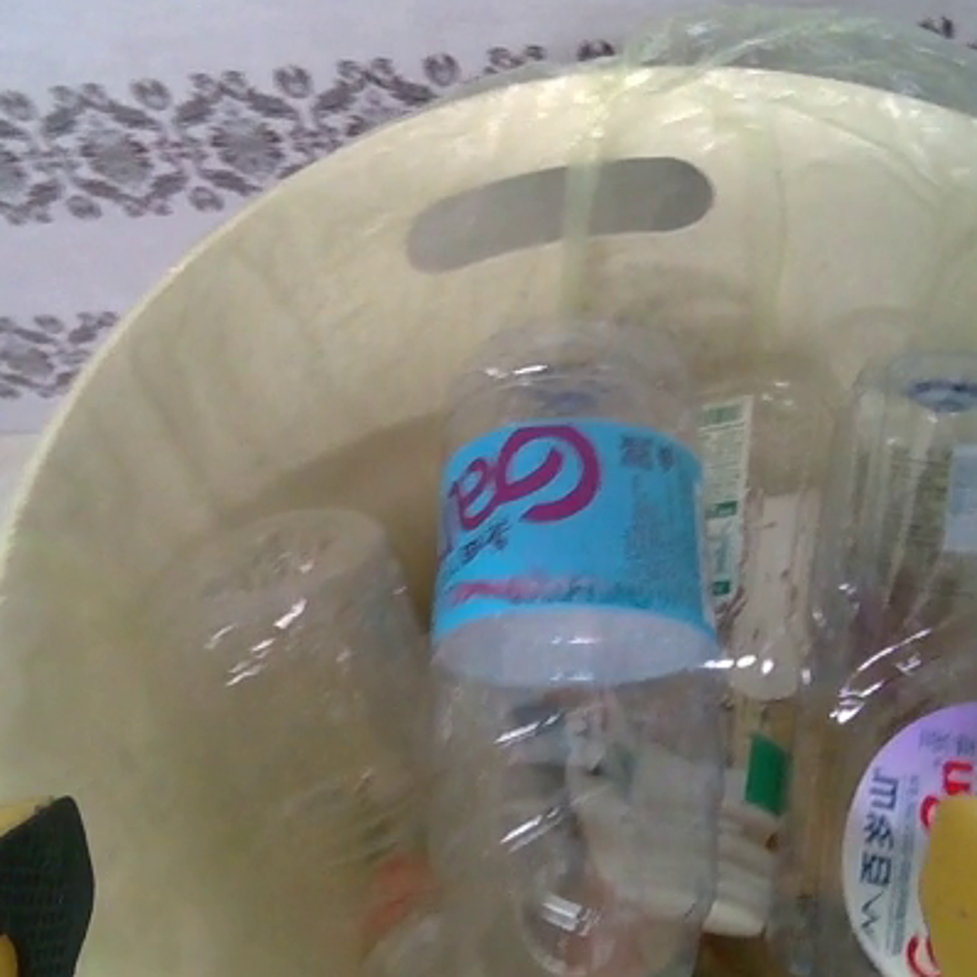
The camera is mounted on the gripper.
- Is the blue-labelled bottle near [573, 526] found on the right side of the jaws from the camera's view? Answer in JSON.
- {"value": true}
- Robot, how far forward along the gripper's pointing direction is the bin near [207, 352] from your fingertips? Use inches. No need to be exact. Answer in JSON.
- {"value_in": 7}
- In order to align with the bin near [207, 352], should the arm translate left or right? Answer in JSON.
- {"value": "left"}
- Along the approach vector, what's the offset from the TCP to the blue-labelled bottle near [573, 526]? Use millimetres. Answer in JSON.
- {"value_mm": 124}
